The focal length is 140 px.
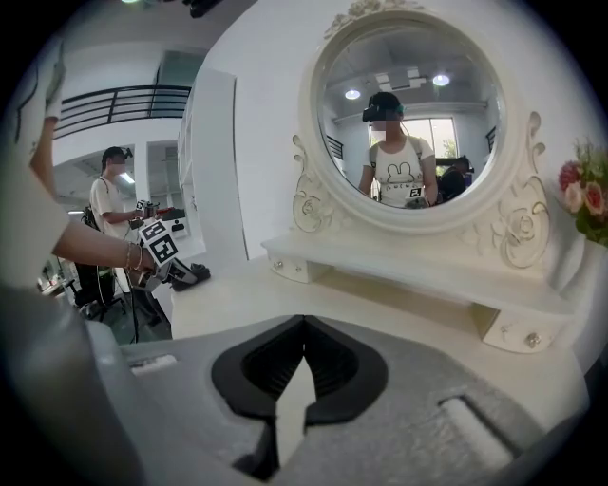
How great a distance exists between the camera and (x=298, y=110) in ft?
1.133

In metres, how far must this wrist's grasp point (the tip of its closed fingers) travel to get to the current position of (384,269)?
0.197

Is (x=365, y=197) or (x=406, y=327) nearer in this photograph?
(x=406, y=327)

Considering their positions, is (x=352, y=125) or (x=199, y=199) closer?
(x=352, y=125)

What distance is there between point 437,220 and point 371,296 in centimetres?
20.8

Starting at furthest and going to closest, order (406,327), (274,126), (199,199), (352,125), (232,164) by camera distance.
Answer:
1. (232,164)
2. (199,199)
3. (274,126)
4. (352,125)
5. (406,327)

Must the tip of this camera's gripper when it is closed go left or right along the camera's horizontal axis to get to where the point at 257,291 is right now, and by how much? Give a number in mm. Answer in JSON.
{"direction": "left", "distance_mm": 111}

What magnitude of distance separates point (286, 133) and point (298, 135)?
112mm

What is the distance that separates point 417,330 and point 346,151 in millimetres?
444

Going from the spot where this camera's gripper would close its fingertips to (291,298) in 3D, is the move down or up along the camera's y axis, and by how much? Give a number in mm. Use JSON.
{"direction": "down", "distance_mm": 73}

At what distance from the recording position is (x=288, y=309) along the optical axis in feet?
0.913

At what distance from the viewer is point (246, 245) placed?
91.2cm

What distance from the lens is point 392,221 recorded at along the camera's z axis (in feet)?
0.910

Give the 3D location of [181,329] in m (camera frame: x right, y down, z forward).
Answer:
(-0.246, 0.174, 0.209)

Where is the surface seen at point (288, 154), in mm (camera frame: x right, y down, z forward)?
(-58, -316, 461)

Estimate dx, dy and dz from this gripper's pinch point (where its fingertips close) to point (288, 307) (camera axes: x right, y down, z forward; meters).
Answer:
(-0.028, 0.082, 0.179)

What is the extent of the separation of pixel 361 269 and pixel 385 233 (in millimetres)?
121

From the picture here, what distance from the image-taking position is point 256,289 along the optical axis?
0.350m

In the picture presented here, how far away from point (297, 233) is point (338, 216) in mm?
162

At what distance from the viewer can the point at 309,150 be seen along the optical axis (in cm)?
36.7

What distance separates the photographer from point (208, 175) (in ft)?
2.188

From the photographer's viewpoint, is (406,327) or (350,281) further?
(350,281)

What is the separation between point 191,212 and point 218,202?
0.663 m

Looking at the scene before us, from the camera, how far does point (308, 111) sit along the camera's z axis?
32.8 centimetres

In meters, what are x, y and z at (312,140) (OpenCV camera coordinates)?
(0.020, -0.286, 0.353)

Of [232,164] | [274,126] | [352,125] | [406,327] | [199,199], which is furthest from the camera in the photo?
[232,164]

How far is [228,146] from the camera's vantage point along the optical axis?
2.328 ft
